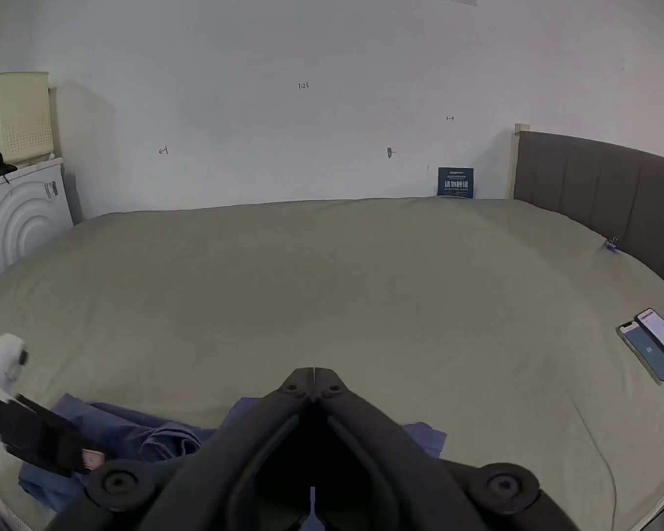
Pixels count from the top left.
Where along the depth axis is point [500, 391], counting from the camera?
~10.8 in
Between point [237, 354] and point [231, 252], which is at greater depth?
Point [231, 252]
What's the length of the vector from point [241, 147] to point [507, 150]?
~47.1 in
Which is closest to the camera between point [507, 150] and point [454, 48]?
Point [454, 48]
